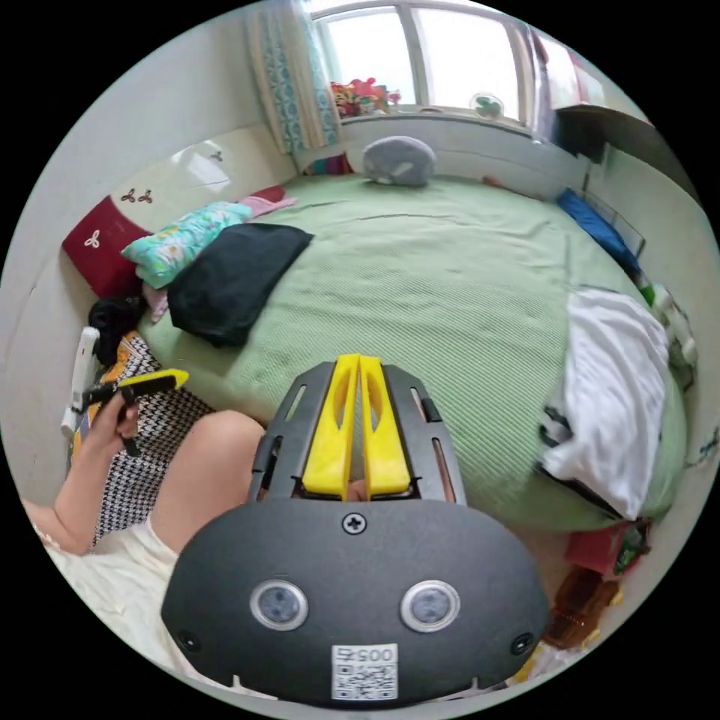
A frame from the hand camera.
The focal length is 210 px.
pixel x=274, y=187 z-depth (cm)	88.2
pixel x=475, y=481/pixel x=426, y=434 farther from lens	pixel x=475, y=481
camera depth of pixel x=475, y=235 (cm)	45.0
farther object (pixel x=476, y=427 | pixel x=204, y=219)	pixel x=204, y=219
